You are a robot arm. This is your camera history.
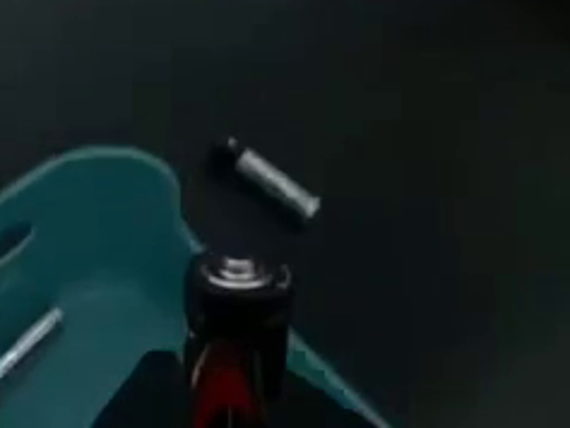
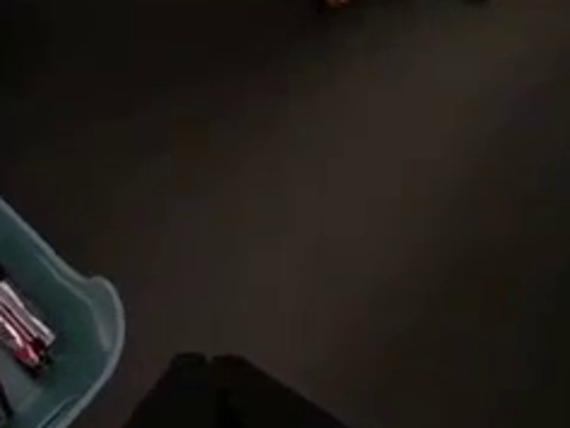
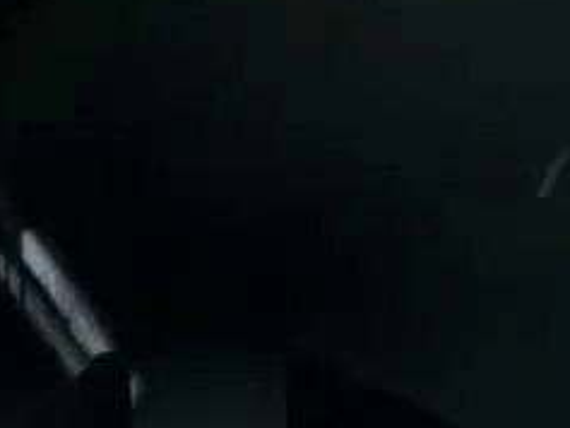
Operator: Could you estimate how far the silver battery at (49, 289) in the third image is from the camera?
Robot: About 120 millimetres
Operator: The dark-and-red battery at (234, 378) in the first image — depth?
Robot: About 86 millimetres
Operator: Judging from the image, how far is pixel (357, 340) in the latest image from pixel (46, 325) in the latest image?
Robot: About 54 millimetres
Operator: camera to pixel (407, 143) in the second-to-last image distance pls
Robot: About 391 millimetres
